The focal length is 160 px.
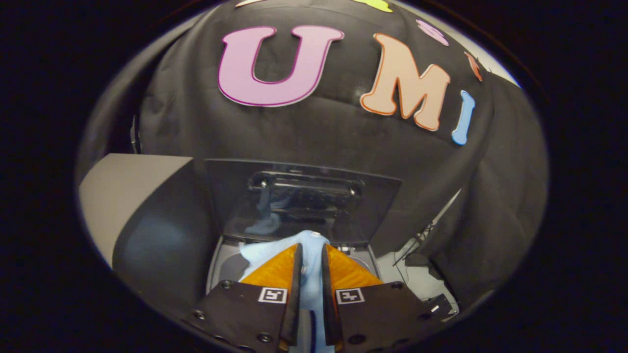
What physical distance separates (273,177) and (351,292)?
20.3 cm

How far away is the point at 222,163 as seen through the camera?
21.0cm

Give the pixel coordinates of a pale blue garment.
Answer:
(310,279)

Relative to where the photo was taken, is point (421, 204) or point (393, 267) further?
point (393, 267)

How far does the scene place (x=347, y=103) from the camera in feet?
1.085

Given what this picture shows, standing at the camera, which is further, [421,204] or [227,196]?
[421,204]

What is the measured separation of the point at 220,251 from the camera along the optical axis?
0.270 metres

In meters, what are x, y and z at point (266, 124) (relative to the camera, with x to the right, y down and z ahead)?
(-0.127, -0.165, 0.359)

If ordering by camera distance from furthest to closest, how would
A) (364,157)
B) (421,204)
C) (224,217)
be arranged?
(421,204), (364,157), (224,217)

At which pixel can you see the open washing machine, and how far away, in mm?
[223, 267], 243 mm

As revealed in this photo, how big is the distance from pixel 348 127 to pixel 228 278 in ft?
1.577

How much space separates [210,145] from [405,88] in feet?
1.867

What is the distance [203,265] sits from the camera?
8.27 inches

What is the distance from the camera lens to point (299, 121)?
356 mm

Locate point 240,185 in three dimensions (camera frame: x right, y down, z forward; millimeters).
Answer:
(-123, 4, 234)

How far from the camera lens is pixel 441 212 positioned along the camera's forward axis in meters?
0.808

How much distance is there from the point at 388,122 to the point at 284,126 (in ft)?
0.879

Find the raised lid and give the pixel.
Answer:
[301, 200]

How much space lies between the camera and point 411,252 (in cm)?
93.0

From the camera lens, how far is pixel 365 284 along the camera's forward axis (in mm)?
75
